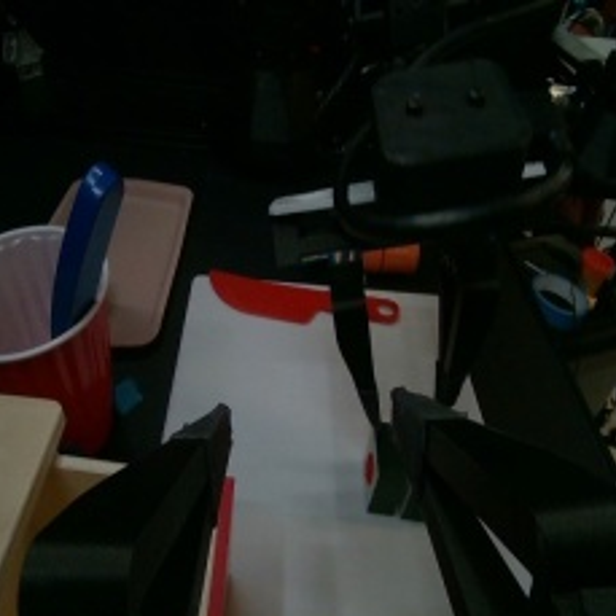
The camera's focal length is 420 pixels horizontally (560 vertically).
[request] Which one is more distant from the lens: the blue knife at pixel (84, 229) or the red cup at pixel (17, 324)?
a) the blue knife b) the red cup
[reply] b
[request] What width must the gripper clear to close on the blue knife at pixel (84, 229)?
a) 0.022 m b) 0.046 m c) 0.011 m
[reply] a
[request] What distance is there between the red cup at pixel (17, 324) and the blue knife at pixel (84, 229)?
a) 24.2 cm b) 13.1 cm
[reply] b
